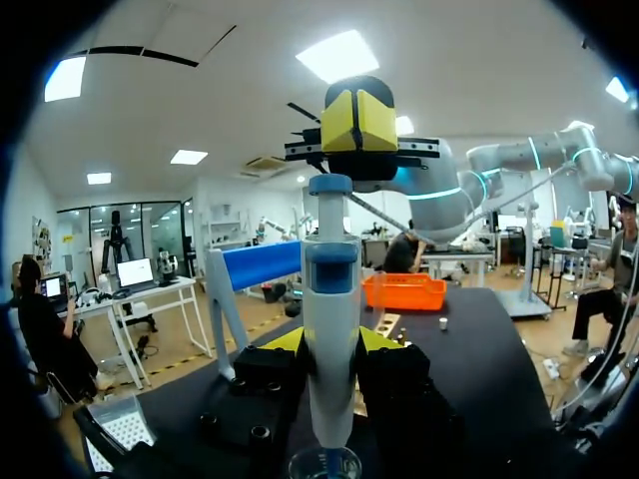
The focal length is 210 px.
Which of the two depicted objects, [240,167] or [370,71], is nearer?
[370,71]

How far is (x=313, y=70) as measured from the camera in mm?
1424

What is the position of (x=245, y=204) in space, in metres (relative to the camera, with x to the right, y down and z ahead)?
(-2.185, -1.182, 5.088)

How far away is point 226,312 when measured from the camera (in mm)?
286

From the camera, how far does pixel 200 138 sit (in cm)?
243.7

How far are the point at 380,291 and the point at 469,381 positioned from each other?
0.423 m

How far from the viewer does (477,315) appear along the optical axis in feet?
1.685

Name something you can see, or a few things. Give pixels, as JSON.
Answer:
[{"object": "pipette", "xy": [331, 319]}, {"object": "beaker", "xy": [325, 465]}]

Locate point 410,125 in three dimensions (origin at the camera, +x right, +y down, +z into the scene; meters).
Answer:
(1.249, -1.925, 2.695)

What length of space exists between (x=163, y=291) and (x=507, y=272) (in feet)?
17.117

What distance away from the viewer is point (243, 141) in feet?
9.491

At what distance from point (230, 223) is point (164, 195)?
2291mm

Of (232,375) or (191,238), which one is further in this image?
(191,238)

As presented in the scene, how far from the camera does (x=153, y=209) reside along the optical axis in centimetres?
406.6

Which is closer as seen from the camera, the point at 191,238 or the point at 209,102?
the point at 209,102

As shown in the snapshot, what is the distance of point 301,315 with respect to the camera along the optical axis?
27.64 inches

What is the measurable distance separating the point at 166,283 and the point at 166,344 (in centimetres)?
90.5

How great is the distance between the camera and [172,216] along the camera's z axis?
15.073 feet
